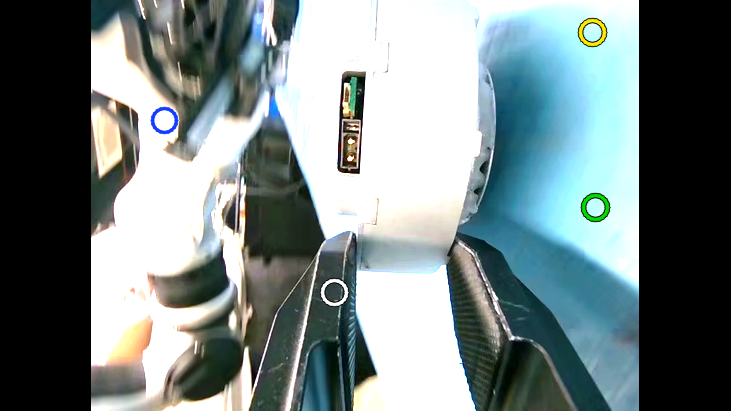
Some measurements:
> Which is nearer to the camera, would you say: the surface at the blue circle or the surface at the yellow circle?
the surface at the yellow circle
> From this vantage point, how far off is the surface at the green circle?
roughly 8.6 cm
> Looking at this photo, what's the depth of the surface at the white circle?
roughly 6.8 cm
